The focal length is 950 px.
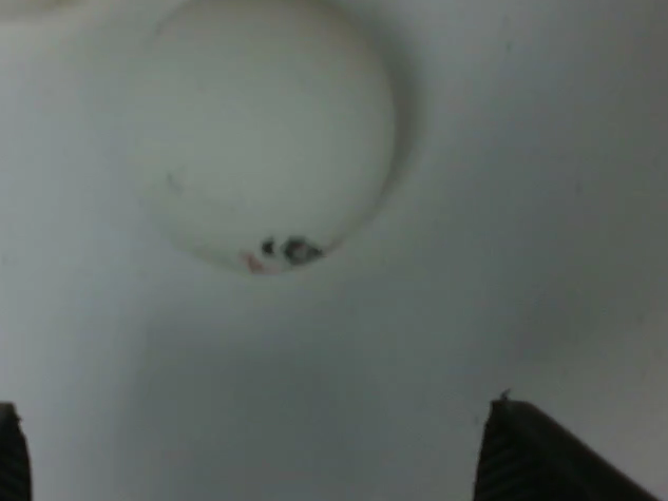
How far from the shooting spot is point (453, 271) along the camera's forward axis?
15.7cm

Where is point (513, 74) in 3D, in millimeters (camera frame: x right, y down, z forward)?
(30, -29, 163)

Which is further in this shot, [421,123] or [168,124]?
[421,123]

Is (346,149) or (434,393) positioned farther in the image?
(434,393)

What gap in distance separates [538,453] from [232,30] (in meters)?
0.070

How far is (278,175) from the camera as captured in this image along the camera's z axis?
0.439 feet

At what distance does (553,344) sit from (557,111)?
1.50 inches

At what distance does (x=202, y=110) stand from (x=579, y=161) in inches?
2.48

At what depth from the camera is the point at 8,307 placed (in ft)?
0.536

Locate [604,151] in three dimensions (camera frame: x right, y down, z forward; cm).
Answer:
(4.3, -1.6, 15.9)

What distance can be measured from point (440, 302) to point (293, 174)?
0.037 m

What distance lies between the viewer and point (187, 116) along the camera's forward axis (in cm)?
13.5

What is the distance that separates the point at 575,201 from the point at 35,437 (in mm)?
97

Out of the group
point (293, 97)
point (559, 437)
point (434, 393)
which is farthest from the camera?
point (434, 393)

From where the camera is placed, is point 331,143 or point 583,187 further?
point 583,187

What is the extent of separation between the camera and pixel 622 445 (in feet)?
0.490

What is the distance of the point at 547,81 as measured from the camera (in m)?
0.162

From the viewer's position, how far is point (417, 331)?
0.156 metres

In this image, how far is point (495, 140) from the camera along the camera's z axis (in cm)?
16.1

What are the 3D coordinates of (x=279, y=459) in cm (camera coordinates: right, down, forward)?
(-0.9, 3.4, 15.4)

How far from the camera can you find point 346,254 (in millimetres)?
159

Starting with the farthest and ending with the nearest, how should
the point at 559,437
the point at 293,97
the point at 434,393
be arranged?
1. the point at 434,393
2. the point at 293,97
3. the point at 559,437

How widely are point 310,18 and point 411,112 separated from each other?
0.134 feet
